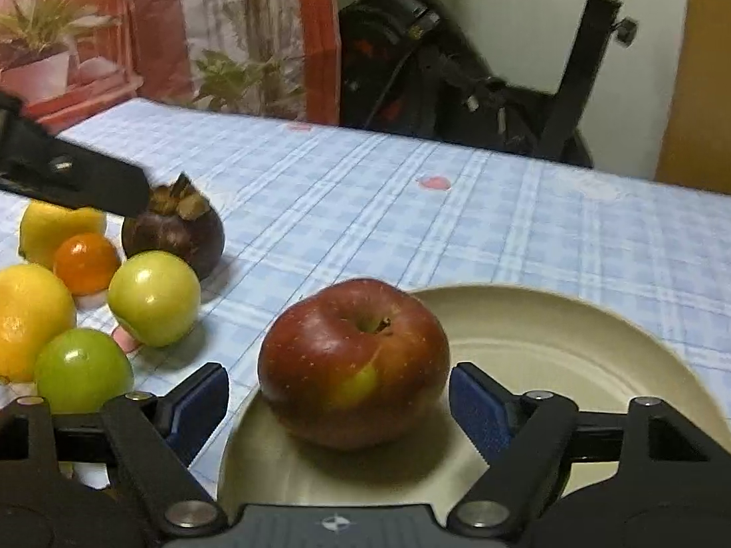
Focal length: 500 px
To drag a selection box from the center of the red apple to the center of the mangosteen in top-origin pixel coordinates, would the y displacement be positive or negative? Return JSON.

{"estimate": "negative"}

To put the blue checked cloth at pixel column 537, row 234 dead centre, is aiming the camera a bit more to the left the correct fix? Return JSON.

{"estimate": "no"}

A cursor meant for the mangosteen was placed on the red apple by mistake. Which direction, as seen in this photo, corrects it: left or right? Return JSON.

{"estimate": "left"}

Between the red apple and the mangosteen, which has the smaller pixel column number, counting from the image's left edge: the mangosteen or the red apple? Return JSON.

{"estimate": "the mangosteen"}

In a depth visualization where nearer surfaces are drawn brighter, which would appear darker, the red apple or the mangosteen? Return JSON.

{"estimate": "the mangosteen"}

